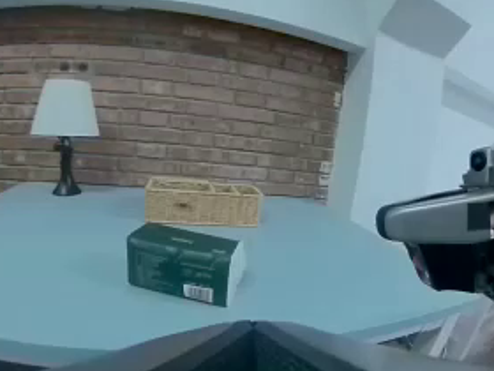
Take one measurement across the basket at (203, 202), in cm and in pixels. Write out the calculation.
Real span: about 30.3 cm
Edge pixels: (144, 199), (262, 207)
Span in the image = sqrt((262 - 144)^2 + (207 - 199)^2) = 118 px
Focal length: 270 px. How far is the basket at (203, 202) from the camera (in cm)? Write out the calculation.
Distance from the camera = focal length * real span / span in the image = 270 * 30.3 / 118 = 69.3 cm
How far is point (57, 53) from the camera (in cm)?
78.0
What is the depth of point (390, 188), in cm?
103.7
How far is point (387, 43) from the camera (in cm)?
90.4
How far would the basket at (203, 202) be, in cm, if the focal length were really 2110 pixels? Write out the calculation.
Distance from the camera = focal length * real span / span in the image = 2110 * 30.3 / 118 = 541.8 cm
